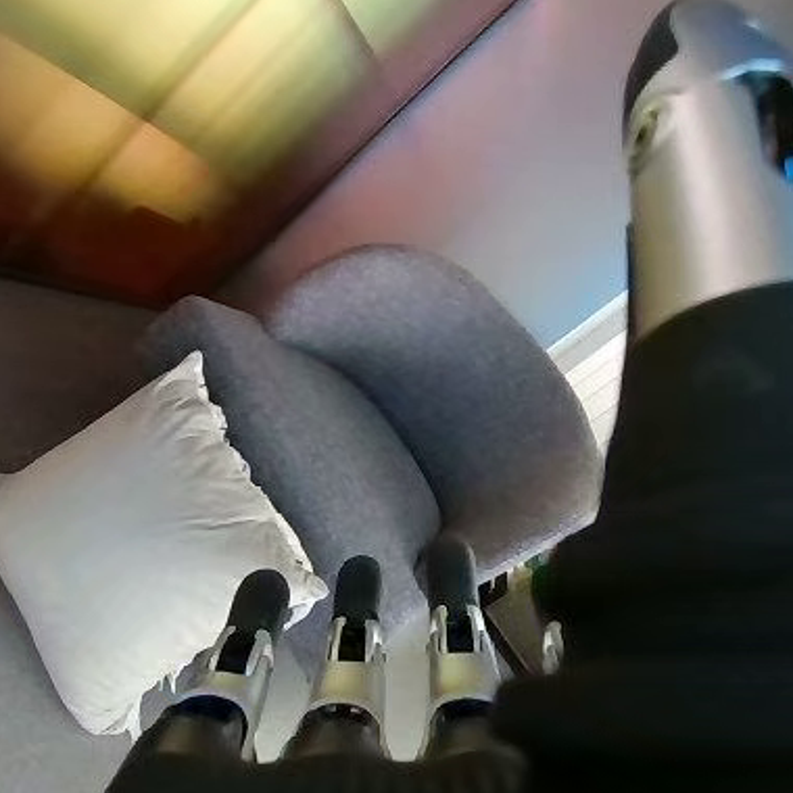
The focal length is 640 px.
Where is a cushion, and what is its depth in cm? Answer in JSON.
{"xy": [132, 537], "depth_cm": 82.1}
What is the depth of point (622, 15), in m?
1.565
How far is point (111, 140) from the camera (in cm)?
124.6
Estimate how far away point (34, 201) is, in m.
1.249
